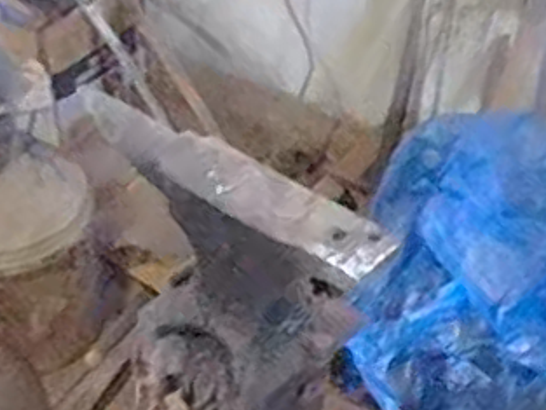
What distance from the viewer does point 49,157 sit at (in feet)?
6.08

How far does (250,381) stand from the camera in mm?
1358

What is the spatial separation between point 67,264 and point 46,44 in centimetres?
89.2

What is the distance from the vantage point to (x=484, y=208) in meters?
1.80

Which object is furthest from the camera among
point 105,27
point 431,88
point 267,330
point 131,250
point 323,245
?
point 105,27

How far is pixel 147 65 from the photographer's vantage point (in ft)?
8.77

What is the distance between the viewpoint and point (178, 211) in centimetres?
131.6

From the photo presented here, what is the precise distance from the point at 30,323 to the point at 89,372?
8.15 inches

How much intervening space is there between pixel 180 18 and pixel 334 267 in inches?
63.11

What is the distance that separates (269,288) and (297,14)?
1245 millimetres

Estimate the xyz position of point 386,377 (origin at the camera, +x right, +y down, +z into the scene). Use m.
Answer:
(0.203, 0.310, 1.789)

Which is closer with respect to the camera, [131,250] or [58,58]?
[131,250]

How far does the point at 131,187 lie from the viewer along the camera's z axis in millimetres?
2603

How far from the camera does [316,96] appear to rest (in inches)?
99.48

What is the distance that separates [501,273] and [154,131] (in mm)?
711

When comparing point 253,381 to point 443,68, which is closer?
point 253,381

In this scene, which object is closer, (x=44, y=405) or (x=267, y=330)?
(x=267, y=330)

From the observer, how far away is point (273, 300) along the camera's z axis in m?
1.33

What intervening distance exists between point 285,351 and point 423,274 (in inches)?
22.10

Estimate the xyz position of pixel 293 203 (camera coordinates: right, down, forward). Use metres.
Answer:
(0.026, -0.002, 1.247)

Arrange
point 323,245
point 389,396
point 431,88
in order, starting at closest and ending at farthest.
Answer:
point 323,245 < point 389,396 < point 431,88

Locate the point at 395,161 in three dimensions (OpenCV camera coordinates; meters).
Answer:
(0.245, -0.087, 1.996)

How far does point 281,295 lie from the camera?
1322 mm
